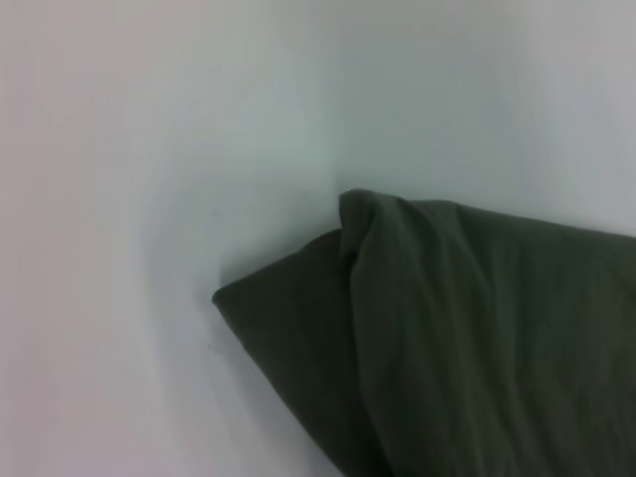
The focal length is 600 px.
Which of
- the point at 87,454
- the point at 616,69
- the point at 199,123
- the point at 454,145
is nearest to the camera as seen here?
the point at 87,454

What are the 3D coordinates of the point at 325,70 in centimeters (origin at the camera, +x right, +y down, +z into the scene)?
(0.6, -6.9, 24.3)

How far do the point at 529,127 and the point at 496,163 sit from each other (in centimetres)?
3.0

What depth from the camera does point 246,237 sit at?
8.38 inches

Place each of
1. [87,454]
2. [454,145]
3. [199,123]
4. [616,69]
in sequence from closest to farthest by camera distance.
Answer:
[87,454] → [199,123] → [454,145] → [616,69]

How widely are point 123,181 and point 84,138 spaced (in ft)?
0.06

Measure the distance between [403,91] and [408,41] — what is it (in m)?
0.03

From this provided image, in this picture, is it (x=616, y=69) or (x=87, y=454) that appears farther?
(x=616, y=69)

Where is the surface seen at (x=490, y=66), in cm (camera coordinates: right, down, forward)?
(8.3, -8.2, 28.3)

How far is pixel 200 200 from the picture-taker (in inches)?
8.25

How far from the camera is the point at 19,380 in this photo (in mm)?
176

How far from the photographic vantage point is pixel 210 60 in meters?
0.22

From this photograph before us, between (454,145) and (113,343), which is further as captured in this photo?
(454,145)

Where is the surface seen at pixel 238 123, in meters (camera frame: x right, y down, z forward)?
(-0.027, -0.044, 0.222)

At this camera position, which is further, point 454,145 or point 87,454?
point 454,145

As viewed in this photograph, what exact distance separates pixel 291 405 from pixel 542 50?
21.4cm

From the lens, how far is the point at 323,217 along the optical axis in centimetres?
22.7

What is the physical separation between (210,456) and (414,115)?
0.16 m

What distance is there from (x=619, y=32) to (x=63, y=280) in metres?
0.31

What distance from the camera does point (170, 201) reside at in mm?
206

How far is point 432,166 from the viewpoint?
0.25m

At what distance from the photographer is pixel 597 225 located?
287mm

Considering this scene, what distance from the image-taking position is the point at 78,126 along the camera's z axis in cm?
20.0
